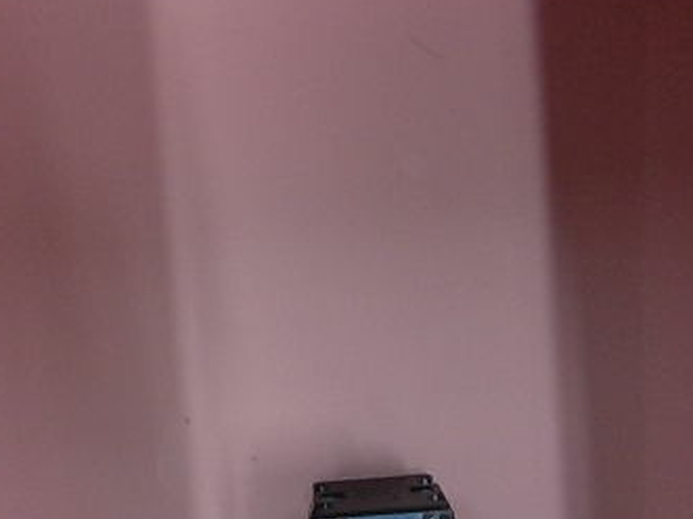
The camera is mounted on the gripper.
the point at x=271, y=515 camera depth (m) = 0.254
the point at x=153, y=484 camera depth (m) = 0.250
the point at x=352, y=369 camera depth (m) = 0.252
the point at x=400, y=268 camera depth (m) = 0.251
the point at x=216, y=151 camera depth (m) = 0.245
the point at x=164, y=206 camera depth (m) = 0.244
